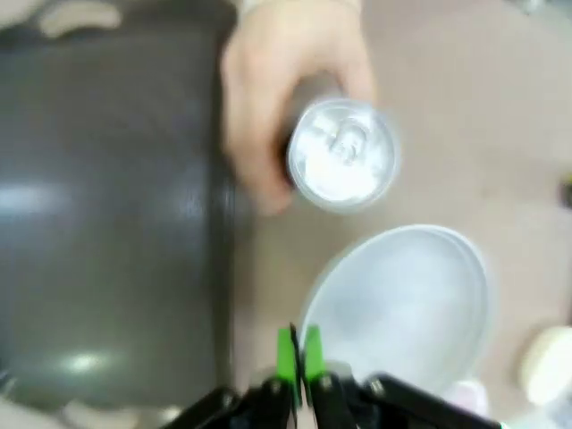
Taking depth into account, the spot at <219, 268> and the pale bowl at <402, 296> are 16 cm apart.
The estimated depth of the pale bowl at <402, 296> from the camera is 15 cm.
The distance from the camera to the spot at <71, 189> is 22 cm.
